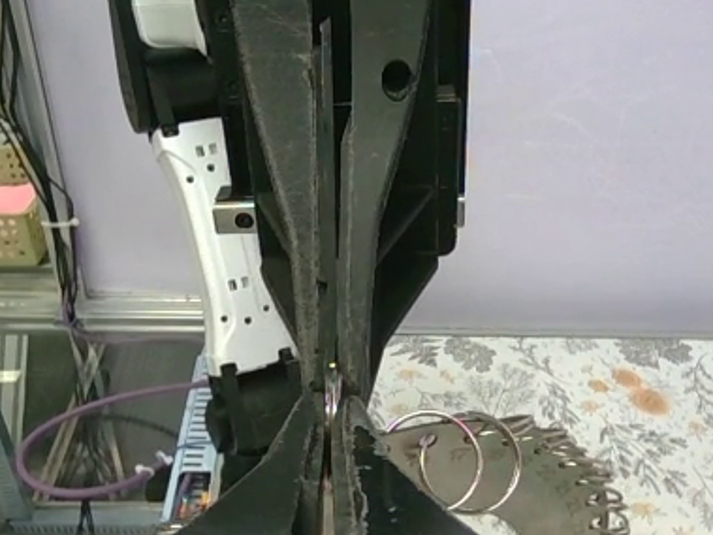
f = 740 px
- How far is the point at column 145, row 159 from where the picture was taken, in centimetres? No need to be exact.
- 82 centimetres or so.
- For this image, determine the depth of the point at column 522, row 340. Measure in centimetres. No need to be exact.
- The point at column 522, row 340 sits about 86 centimetres away.
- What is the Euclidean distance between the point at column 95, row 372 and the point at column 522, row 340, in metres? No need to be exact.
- ~0.49 metres
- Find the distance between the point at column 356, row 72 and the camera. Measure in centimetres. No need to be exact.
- Roughly 18 centimetres from the viewpoint.
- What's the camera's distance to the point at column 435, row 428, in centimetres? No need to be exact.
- Its depth is about 74 centimetres.
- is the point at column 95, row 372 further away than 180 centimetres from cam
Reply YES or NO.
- NO
